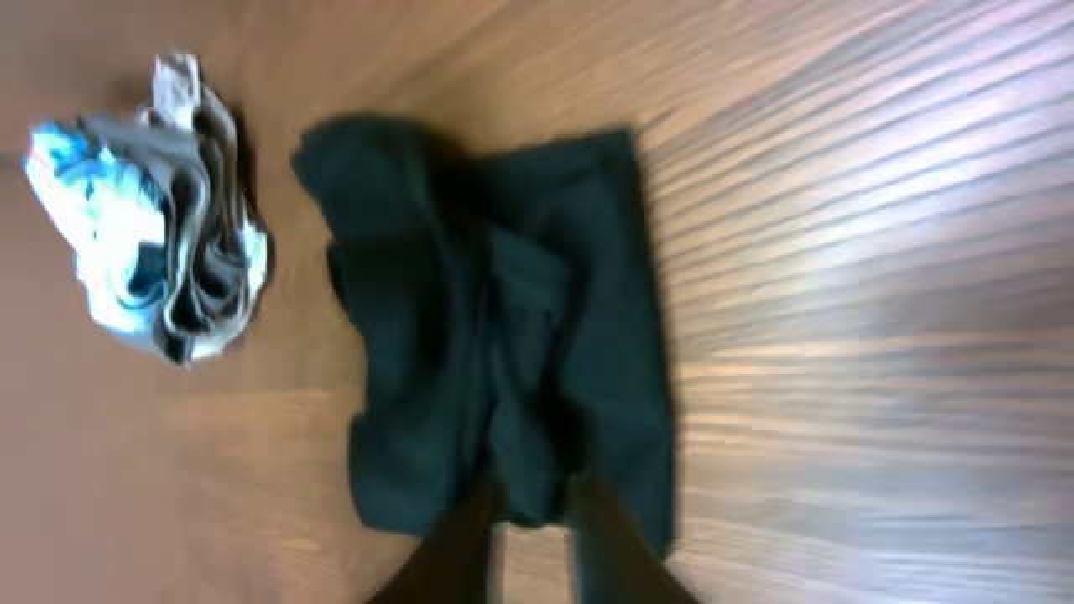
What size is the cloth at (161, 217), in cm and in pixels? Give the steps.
True span ≈ 24.5 cm
Edge pixels: (117, 120), (221, 349)
Span in the image = sqrt((221 - 117)^2 + (349 - 120)^2) = 252 px
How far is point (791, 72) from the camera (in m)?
0.226
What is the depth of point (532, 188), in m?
0.308
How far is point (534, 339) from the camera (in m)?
0.279
